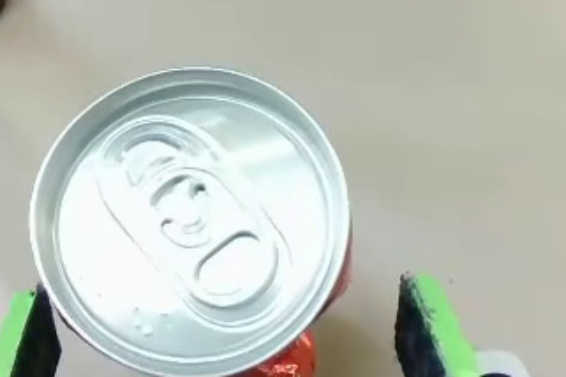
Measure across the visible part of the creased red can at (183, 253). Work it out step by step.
Actual span: about 5.3 cm
Edges: (141, 370), (248, 77)
Span in pixels = sqrt((248 - 141)^2 + (370 - 77)^2) = 312 px
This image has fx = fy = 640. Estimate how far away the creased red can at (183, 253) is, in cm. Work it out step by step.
Distance = focal length * actual span / span in pixels = 640 * 5.3 / 312 = 10.9 cm
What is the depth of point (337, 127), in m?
0.24
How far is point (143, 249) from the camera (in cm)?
10.1
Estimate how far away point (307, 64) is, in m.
0.26
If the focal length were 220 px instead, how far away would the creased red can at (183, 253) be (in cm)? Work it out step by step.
Distance = focal length * actual span / span in pixels = 220 * 5.3 / 312 = 3.7 cm
